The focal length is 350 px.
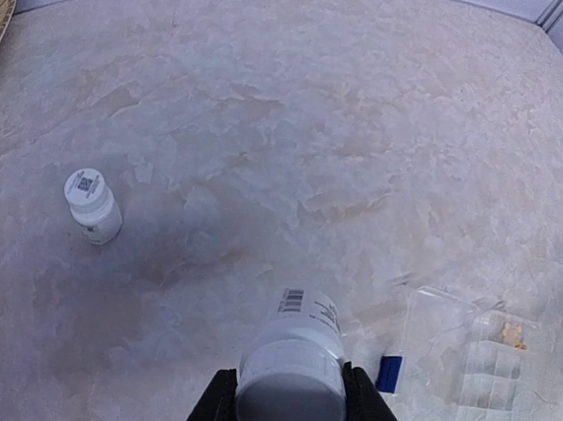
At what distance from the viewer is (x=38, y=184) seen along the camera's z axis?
0.223 m

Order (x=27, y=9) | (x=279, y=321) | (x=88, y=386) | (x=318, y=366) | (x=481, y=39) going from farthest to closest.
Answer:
(x=481, y=39) → (x=27, y=9) → (x=88, y=386) → (x=279, y=321) → (x=318, y=366)

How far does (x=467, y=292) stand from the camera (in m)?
0.246

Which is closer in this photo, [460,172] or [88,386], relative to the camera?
[88,386]

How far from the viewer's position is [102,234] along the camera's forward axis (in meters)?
0.203

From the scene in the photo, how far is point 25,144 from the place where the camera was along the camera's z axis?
0.767ft

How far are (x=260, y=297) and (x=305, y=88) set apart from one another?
0.619 ft

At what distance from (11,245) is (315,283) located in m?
0.223

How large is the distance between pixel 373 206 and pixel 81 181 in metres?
0.205

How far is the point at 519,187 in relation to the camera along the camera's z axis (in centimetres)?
30.5

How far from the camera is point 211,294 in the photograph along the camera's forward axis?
0.216 metres

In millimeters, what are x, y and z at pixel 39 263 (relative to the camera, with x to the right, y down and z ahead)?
(-169, 37, 201)

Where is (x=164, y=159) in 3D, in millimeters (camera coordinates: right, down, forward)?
(-87, -38, 250)

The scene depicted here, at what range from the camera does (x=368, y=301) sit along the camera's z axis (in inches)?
9.11

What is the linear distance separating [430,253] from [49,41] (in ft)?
1.382

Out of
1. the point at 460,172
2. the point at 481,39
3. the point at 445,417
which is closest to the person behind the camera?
the point at 445,417

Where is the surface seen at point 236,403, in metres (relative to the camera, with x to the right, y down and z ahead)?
(-0.011, 0.048, 0.077)

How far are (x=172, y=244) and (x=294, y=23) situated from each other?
26.9 centimetres

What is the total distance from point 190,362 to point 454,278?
20.4cm

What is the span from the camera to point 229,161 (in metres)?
0.258

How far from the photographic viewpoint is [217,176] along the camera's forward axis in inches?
9.88

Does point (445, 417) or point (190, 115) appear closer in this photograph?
point (445, 417)

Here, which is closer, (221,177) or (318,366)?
(318,366)
